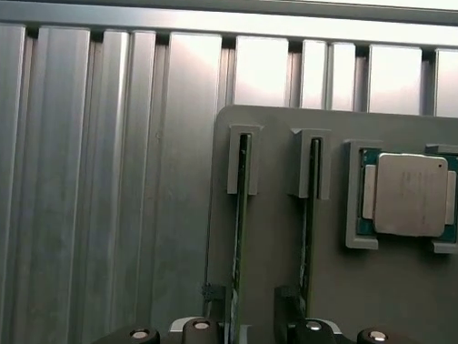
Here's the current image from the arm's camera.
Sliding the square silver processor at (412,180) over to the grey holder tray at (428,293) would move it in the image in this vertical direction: down.
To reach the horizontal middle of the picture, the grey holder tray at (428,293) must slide left.
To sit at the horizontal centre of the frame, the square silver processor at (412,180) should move left.
